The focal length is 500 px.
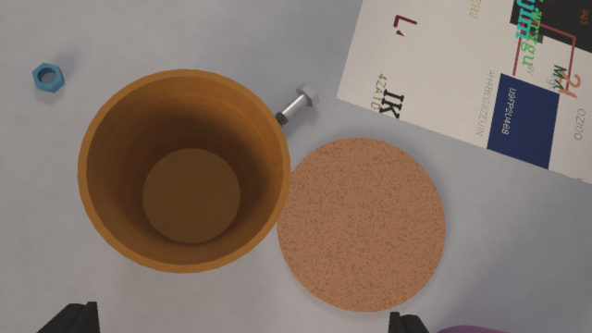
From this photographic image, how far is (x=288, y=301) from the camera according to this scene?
0.851 feet

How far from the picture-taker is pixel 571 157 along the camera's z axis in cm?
30.7

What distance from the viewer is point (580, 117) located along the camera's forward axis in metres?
0.31

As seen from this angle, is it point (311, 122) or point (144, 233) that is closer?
point (144, 233)

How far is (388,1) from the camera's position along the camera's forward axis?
30.6cm

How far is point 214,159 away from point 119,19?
3.70 inches

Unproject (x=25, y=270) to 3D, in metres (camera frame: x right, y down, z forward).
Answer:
(-0.130, 0.050, 0.240)

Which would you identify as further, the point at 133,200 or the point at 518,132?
the point at 518,132

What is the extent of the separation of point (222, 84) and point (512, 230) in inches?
7.59

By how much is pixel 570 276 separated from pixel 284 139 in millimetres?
203

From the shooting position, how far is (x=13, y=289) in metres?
0.24

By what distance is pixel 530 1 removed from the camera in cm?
32.6

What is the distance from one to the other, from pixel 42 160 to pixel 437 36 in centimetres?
23.5

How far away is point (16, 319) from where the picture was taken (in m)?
0.23

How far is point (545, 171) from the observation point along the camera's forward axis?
0.991 ft

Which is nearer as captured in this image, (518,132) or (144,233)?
(144,233)

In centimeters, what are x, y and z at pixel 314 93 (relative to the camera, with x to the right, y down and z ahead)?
(1.0, -3.9, 27.2)

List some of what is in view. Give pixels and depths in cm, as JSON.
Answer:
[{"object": "cup", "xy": [184, 171], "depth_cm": 25.9}, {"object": "bolt", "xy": [298, 104], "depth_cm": 27.2}, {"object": "nut", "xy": [43, 71], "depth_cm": 25.7}, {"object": "coaster", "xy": [362, 225], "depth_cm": 27.1}]
